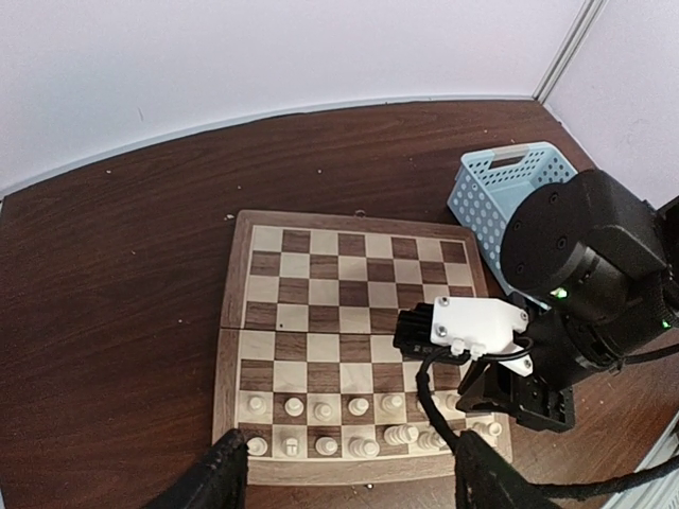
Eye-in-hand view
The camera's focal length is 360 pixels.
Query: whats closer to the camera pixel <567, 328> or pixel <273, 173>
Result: pixel <567, 328>
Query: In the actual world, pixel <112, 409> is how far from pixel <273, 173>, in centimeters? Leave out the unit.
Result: 34.9
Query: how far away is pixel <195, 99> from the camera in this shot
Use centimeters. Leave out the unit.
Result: 46.7
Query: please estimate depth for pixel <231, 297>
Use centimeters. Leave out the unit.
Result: 34.1
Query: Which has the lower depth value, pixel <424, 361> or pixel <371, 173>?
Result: pixel <424, 361>
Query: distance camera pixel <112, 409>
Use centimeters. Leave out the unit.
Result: 28.4
